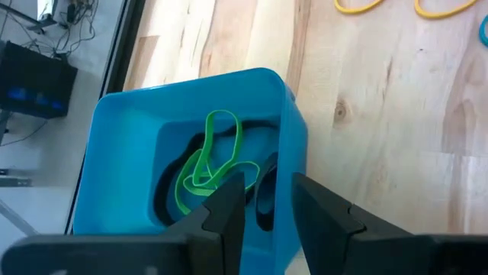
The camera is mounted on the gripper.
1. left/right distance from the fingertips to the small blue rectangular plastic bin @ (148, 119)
Left 11.2 cm
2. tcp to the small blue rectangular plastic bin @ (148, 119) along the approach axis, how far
15.0 cm
